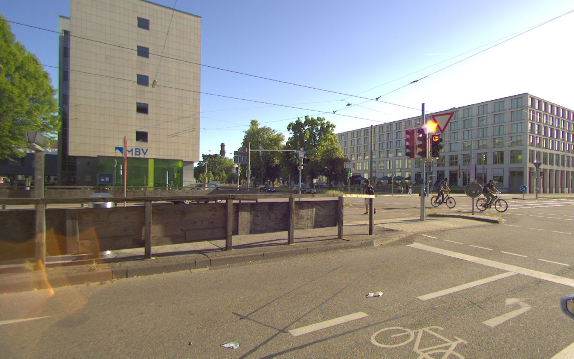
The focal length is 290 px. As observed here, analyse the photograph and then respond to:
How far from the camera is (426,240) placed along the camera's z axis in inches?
298

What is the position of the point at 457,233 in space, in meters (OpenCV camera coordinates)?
(4.94, 1.47, 8.66)

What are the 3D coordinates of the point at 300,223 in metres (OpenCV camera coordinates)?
(0.26, 0.92, 6.73)

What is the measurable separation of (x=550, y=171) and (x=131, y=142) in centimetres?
9755

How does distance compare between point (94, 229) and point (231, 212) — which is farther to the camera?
point (231, 212)

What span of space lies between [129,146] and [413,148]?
33772 millimetres

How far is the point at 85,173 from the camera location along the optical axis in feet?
109

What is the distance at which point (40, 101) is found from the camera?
29952 millimetres

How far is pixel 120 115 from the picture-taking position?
3456cm

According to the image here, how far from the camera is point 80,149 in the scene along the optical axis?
32.6m

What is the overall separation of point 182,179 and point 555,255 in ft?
122

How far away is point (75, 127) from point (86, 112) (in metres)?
1.96

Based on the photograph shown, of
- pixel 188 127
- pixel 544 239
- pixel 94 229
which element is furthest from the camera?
pixel 188 127

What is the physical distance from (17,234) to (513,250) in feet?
30.7

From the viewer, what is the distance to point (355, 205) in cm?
1823

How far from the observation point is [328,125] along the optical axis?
69.1 m

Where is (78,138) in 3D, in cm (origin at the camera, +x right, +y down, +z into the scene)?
(-2330, -456, 3253)

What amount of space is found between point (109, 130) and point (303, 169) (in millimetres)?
44174

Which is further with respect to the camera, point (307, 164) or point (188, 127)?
point (307, 164)

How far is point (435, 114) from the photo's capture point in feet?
36.3

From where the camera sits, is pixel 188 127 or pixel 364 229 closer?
pixel 364 229

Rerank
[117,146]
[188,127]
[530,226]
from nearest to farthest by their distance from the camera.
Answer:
1. [530,226]
2. [117,146]
3. [188,127]

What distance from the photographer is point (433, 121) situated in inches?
435
